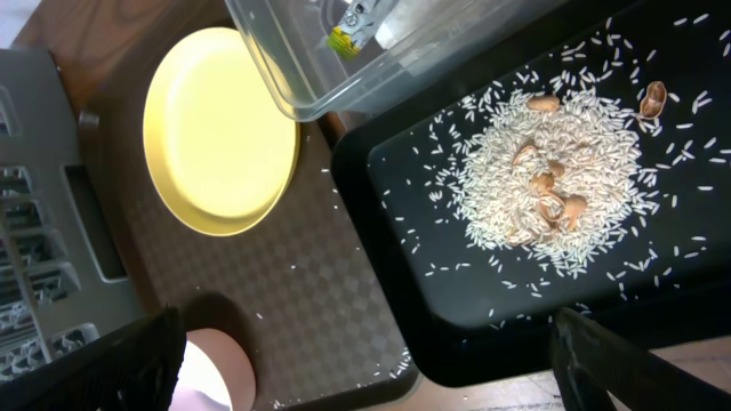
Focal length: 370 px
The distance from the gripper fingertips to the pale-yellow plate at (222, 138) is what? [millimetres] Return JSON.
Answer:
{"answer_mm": 304}
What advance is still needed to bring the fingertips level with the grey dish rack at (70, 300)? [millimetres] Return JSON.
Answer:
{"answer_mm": 227}
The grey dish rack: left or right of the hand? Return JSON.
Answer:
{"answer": "left"}
